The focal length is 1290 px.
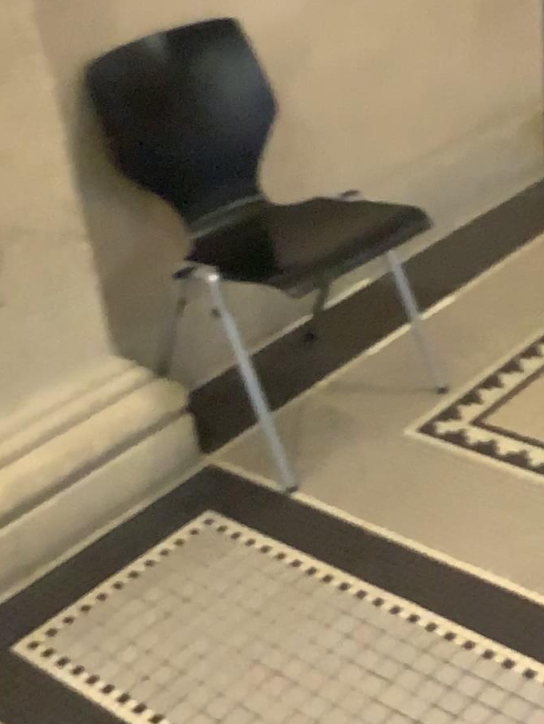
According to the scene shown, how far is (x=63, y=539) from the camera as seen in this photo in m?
2.53

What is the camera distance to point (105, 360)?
263cm

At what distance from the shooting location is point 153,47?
8.88ft

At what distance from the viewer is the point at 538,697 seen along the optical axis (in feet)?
6.62

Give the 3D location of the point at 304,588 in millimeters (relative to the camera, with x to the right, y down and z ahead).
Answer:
(60, 409, 2344)

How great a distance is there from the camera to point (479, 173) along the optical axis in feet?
12.2

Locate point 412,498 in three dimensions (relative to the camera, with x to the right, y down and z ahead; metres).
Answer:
(0.28, 0.27, 2.53)

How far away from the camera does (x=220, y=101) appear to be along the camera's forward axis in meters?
2.80

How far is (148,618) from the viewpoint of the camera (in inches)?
91.9

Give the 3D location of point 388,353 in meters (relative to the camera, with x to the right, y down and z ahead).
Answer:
(0.28, -0.02, 3.05)

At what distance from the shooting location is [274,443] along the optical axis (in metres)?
2.76

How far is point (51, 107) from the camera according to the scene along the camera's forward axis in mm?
2400
